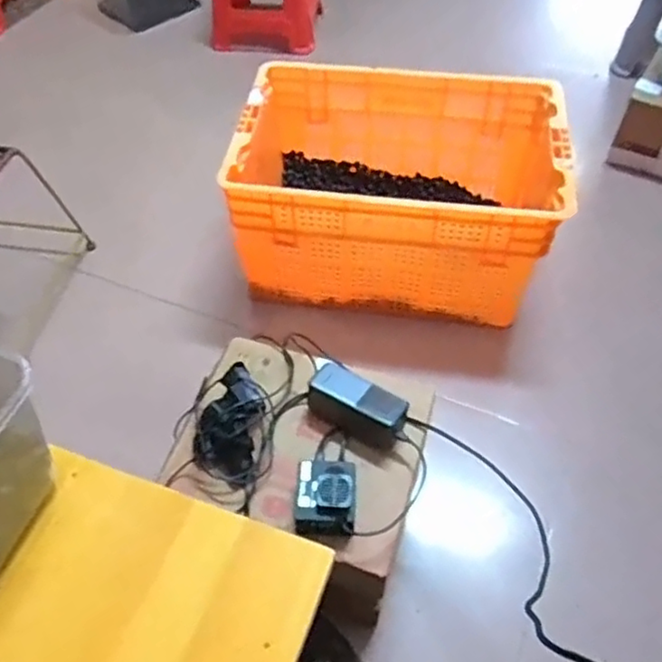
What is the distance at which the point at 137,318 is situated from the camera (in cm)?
133.9

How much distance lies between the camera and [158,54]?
6.999 feet

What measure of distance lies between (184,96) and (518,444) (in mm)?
1688

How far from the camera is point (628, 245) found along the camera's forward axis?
164.9 centimetres

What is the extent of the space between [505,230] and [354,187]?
20.05 inches

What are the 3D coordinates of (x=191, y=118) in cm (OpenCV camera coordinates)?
(-48.2, -73.4, 223.0)

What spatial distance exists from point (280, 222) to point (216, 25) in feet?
3.60

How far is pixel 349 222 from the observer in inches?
42.77

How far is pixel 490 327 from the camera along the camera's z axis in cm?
123.7

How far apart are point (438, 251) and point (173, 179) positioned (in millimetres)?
1492

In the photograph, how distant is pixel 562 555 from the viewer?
1.04 m

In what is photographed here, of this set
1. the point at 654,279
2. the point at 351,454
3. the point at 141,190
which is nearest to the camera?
the point at 351,454

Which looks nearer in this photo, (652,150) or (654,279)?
(652,150)

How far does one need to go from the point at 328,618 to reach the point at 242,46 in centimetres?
162.6

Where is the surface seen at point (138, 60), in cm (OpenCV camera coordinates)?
(-63.7, -89.7, 214.2)

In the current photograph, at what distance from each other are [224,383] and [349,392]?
17.0 centimetres

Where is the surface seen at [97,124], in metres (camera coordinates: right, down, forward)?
(-0.807, -0.713, 2.233)

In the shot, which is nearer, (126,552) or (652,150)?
(126,552)

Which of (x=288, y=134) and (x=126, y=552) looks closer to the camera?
(x=126, y=552)

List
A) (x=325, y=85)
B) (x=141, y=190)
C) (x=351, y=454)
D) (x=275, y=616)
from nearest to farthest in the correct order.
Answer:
(x=275, y=616)
(x=351, y=454)
(x=325, y=85)
(x=141, y=190)

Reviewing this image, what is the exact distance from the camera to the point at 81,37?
2094 mm

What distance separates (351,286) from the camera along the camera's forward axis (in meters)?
1.22

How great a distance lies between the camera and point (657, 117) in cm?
144.0
